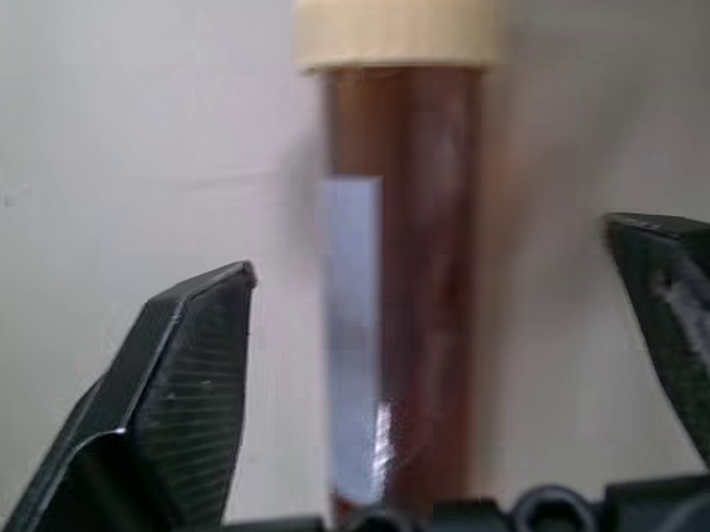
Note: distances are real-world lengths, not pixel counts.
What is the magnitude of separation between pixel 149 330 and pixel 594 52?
0.274 ft

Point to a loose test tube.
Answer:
[401, 248]

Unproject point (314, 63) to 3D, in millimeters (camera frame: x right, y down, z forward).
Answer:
(-6, -32, 91)

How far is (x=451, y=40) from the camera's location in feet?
0.275

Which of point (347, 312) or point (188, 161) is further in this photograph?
point (188, 161)

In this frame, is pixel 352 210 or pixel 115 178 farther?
pixel 115 178

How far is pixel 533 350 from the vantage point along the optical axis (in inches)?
4.03

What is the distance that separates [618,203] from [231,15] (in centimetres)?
8.1

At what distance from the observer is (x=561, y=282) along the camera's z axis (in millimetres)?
102

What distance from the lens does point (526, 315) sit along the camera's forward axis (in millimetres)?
103

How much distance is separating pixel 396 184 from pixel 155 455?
4.8 centimetres

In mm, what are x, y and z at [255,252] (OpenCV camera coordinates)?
(-20, -3, 121)

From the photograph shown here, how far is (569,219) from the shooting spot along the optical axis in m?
0.101

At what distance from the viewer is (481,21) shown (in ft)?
0.279

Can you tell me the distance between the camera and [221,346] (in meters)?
0.089

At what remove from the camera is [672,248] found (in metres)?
0.076
